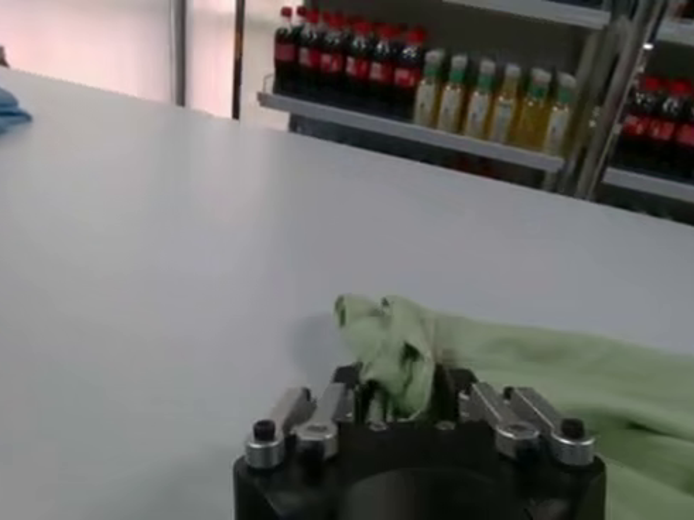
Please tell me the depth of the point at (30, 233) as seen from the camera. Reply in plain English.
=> The picture puts the point at (30, 233) at a depth of 32.3 cm.
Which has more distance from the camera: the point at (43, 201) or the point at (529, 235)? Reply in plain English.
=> Given the point at (529, 235) and the point at (43, 201), the farther one from the lens is the point at (529, 235).
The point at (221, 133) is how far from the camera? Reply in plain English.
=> The z-distance from the camera to the point at (221, 133) is 60.9 cm.
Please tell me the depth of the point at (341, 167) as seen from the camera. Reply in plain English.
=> Along the camera's viewing axis, the point at (341, 167) is 55.9 cm out.
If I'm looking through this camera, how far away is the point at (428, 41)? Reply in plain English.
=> By my estimate, the point at (428, 41) is 148.2 cm from the camera.
